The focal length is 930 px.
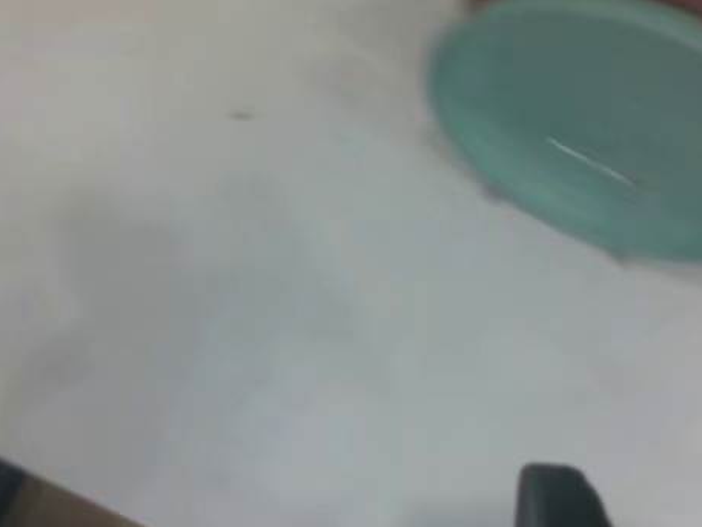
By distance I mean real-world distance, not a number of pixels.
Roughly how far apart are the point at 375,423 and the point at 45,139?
270 mm

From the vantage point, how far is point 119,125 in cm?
58.1

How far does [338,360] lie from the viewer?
539mm

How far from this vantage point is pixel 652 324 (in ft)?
1.77

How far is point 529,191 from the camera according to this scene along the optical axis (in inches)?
22.04

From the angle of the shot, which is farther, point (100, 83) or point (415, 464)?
point (100, 83)

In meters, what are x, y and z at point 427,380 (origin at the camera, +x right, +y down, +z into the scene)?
(0.044, 0.067, 0.535)

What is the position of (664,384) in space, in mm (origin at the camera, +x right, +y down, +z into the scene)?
(175, 68, 532)

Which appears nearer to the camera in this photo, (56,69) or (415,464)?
(415,464)

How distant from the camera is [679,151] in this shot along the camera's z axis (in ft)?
1.66

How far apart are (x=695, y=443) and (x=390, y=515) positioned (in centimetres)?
17.2

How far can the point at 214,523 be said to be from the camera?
51.6 centimetres

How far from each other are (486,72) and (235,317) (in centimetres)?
19.7

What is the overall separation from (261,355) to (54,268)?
0.14 m

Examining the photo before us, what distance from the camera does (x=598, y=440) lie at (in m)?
0.52

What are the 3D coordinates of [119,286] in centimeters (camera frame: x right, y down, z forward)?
(-13.9, 1.4, 55.4)

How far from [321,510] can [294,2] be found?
0.32m

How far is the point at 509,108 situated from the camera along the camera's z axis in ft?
1.74

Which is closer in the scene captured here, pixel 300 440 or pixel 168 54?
pixel 300 440

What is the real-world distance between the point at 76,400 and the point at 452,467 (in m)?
0.22

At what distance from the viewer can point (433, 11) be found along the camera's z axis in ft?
1.95
